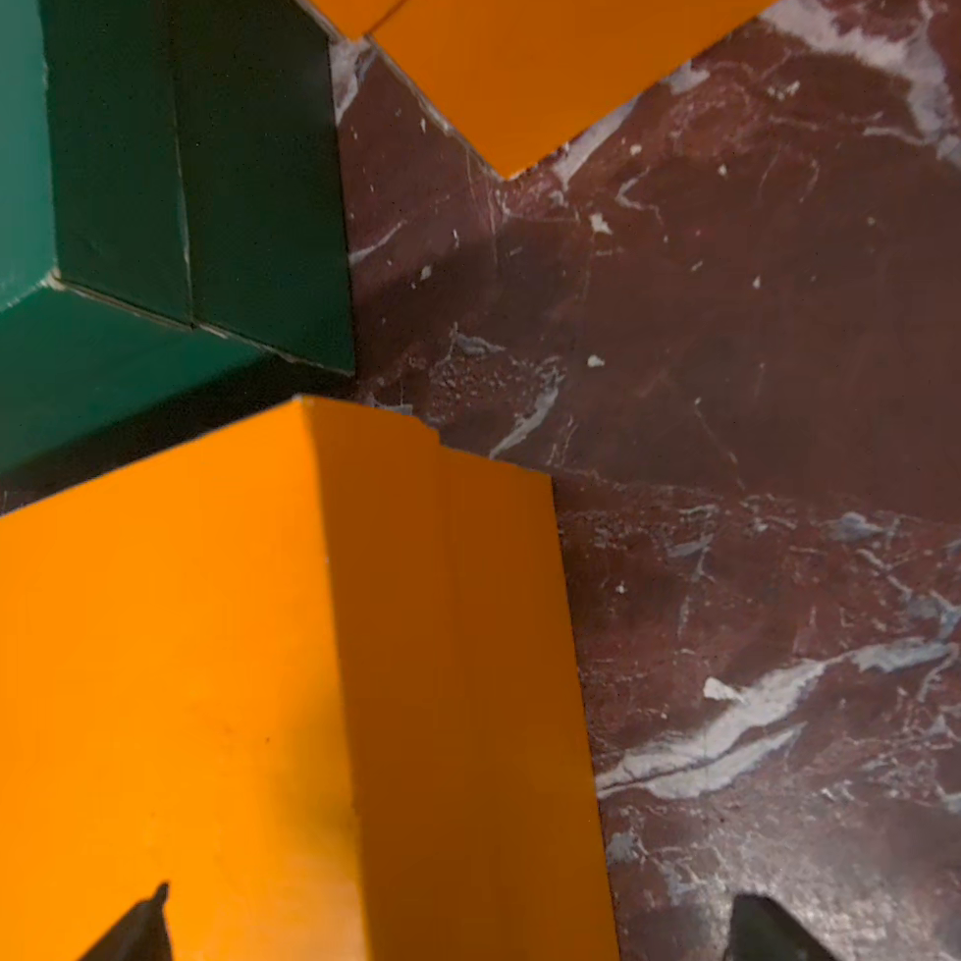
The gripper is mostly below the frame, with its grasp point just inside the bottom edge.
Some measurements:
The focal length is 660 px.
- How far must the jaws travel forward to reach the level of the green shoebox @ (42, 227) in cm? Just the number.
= 11
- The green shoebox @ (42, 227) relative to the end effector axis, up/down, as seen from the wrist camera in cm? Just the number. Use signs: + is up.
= 8
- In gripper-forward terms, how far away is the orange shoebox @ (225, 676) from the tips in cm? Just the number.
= 5
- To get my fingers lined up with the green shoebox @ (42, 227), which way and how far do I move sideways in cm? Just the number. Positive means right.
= -10
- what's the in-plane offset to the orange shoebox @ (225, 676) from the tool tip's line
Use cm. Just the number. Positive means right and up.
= -5, 1
